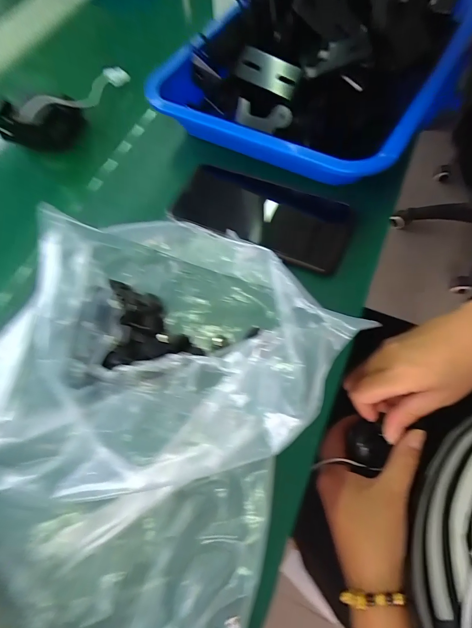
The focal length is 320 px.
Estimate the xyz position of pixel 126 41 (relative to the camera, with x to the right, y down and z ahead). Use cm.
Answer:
(-20.6, -51.2, 60.9)

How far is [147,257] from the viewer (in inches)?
11.62

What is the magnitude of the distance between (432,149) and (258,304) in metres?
1.30

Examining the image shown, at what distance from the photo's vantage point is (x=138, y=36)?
0.60 meters

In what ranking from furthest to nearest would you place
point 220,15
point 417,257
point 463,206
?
1. point 417,257
2. point 463,206
3. point 220,15

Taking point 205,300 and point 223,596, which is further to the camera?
point 205,300

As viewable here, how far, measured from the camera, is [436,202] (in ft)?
4.11

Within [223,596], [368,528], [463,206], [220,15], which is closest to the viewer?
[223,596]

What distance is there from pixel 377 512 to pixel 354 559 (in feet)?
0.13

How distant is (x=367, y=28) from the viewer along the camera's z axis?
285 millimetres

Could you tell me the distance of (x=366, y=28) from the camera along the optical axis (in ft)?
0.93

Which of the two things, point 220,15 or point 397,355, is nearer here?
point 397,355

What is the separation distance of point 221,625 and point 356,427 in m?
0.19

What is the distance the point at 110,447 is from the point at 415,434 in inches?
9.96

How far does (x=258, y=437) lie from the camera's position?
0.628 feet

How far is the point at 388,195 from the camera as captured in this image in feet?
0.96

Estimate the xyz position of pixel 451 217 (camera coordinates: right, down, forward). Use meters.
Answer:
(0.737, -0.328, 1.095)

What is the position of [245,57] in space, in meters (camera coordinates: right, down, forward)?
(0.008, -0.230, 0.290)

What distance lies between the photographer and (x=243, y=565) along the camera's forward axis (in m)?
0.19

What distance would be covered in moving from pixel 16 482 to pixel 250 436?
13.6cm

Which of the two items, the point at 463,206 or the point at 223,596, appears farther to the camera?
the point at 463,206

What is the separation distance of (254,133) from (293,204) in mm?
74

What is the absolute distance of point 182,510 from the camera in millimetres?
203
